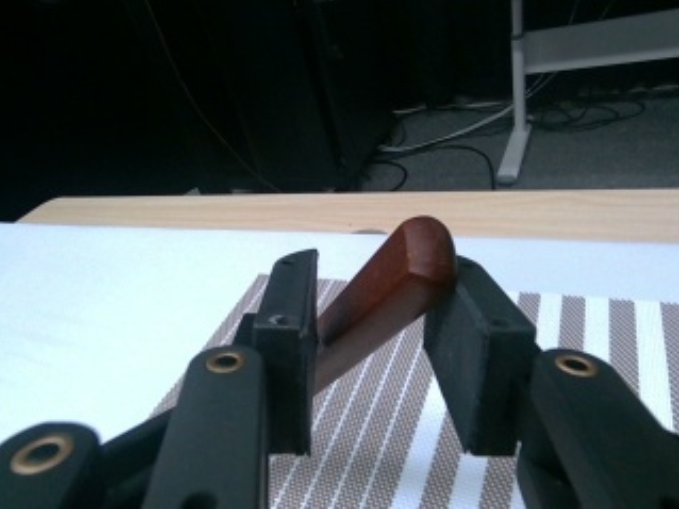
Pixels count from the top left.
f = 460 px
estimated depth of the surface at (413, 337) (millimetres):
263
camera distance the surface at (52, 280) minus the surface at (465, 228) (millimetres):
69
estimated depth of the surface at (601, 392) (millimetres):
62
